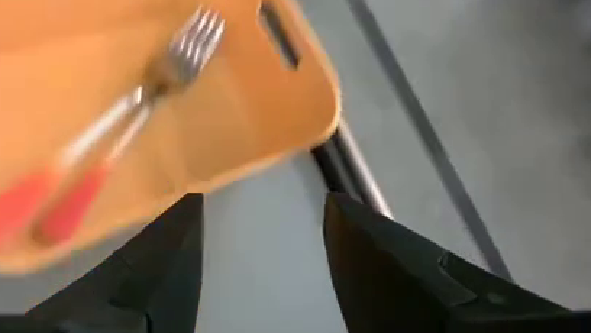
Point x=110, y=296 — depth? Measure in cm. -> 5.9 centimetres
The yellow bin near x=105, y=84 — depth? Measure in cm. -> 27.9 centimetres
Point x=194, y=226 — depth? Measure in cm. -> 8.6 centimetres
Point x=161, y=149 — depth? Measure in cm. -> 28.2 centimetres
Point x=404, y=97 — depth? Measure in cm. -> 167.4 centimetres
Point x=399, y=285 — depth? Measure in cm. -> 7.9 centimetres
